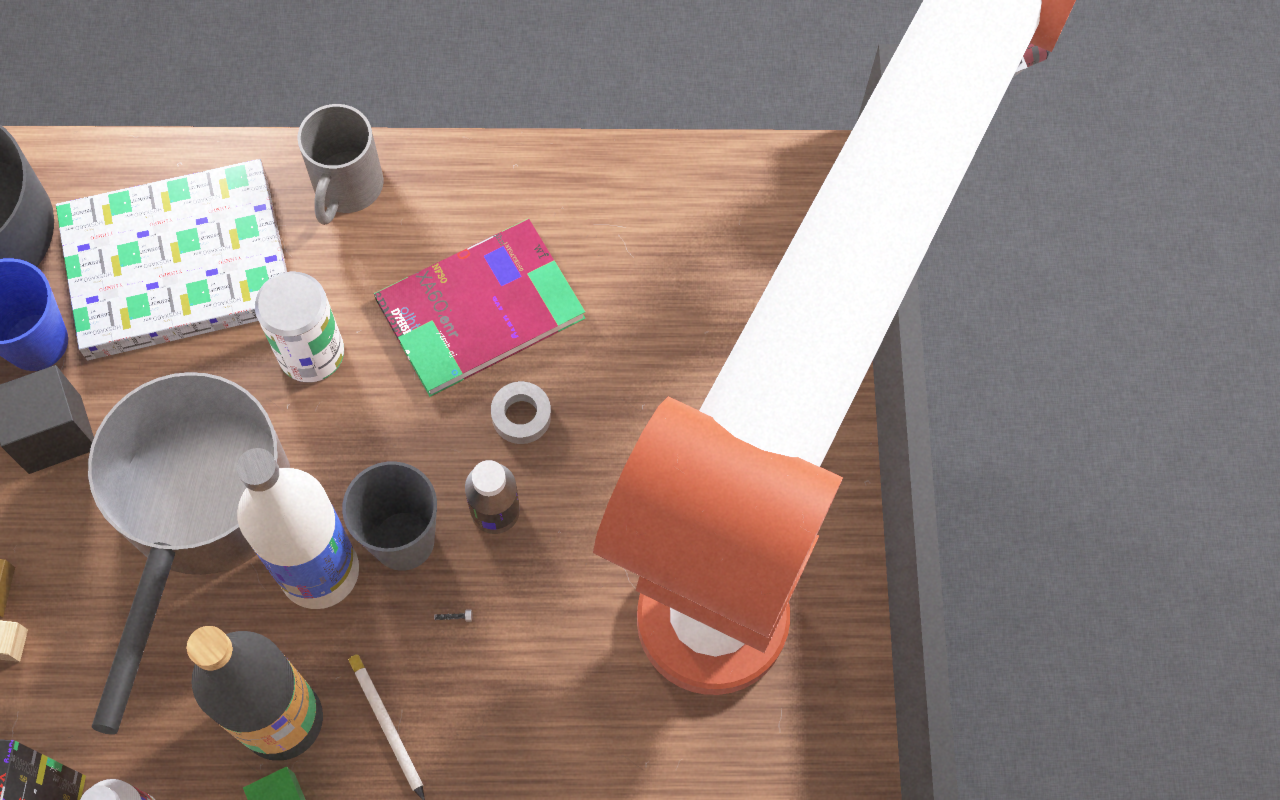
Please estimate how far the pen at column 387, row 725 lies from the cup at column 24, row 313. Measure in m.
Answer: 0.56 m
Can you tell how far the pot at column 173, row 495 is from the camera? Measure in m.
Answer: 1.55 m
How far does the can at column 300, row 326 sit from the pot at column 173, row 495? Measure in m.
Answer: 0.22 m
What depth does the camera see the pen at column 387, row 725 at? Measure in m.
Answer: 1.47 m
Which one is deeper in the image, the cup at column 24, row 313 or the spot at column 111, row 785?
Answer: the cup at column 24, row 313
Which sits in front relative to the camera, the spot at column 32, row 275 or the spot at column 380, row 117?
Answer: the spot at column 32, row 275
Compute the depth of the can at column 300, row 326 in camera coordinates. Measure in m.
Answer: 1.49 m
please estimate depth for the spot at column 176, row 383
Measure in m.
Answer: 1.51 m
